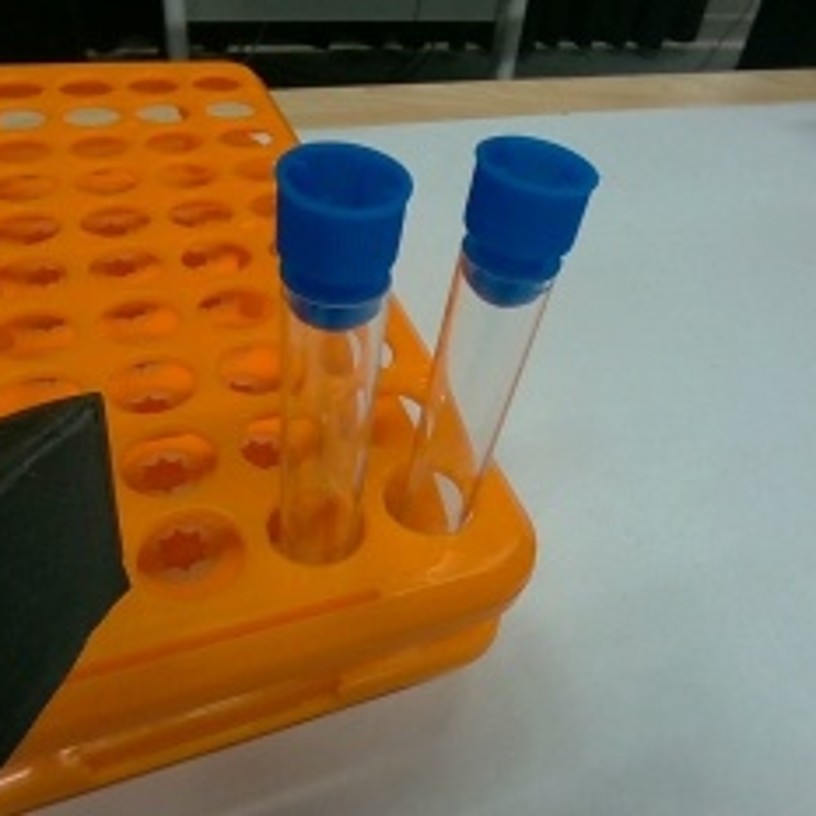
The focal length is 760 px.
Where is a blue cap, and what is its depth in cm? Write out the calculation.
Pixel: (341, 183)
Edges: (344, 145), (344, 327)
Size in pixels = 327 - 145 = 182 px
Real size ≈ 2.3 cm
Depth = focal length * real size / size in pixels = 760 * 2.3 / 182 = 9.6 cm
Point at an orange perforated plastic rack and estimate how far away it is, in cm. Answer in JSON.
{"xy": [57, 264], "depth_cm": 18.9}
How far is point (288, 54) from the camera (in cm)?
206.3
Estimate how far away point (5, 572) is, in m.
0.066
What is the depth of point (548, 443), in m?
0.231
